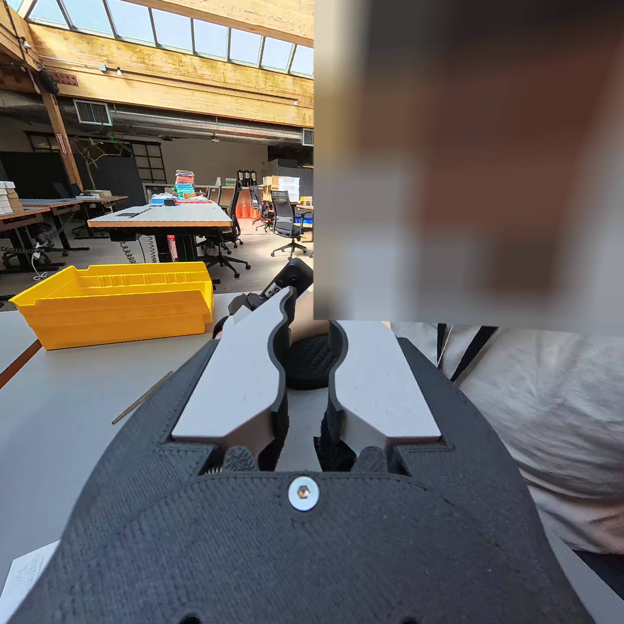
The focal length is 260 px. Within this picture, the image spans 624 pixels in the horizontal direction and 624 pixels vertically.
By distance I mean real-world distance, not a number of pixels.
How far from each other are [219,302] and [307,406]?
433mm

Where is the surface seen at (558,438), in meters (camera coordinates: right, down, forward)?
(0.256, 0.132, 0.273)

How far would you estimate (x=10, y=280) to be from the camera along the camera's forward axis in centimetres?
286.2

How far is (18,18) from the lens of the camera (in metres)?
4.442

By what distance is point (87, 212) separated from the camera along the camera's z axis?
4.846 metres

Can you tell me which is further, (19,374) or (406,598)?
(19,374)

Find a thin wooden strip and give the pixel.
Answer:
(141,398)

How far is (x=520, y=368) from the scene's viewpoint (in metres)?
0.289

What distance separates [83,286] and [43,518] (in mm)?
526

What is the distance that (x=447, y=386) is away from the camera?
7.6 centimetres

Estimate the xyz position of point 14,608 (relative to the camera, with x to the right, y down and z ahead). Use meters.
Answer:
(-0.211, 0.210, 0.186)

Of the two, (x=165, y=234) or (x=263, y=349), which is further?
(x=165, y=234)

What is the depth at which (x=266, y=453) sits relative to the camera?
0.997 ft

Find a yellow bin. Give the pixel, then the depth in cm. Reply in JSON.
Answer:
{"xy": [114, 304], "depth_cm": 45.7}

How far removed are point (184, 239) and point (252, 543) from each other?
296.4cm

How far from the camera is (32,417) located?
33.5 cm

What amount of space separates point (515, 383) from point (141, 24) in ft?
26.097

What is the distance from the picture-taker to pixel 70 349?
1.549 feet

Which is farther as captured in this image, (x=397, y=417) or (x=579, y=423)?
(x=579, y=423)
